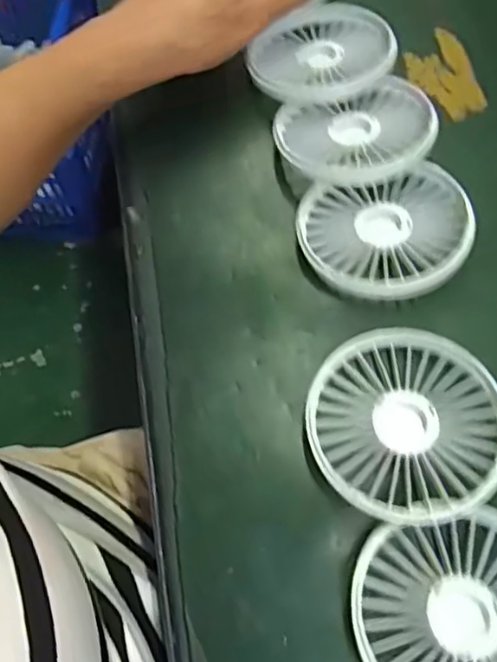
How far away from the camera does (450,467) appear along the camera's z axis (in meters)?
0.283

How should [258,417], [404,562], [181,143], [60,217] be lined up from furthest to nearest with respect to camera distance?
[60,217], [181,143], [258,417], [404,562]

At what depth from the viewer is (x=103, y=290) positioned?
3.742 feet

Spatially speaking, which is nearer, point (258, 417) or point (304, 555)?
point (304, 555)

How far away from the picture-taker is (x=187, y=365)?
0.315 metres

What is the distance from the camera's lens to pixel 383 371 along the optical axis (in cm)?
31.4

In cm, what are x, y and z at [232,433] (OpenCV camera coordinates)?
(-0.8, 5.0, 30.7)

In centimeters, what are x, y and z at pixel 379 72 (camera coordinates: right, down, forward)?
(7.6, -15.0, 35.3)

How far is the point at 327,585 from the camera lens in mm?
275

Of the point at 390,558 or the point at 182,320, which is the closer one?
the point at 390,558

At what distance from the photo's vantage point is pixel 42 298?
113.9cm

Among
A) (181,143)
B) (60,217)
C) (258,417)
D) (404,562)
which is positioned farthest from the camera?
(60,217)

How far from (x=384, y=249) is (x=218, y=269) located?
0.286 ft

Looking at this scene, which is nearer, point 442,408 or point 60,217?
point 442,408

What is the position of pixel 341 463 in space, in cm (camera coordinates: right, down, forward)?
(4.2, 5.9, 28.7)

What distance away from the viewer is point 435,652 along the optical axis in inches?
10.04

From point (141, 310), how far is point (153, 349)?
2.4 centimetres

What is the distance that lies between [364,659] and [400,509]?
0.195 feet

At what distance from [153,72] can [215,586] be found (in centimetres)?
26.0

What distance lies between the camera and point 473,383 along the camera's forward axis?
0.979 feet

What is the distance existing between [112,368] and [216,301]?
2.581 feet

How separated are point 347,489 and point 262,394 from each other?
63 mm

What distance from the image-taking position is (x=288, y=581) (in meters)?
0.279
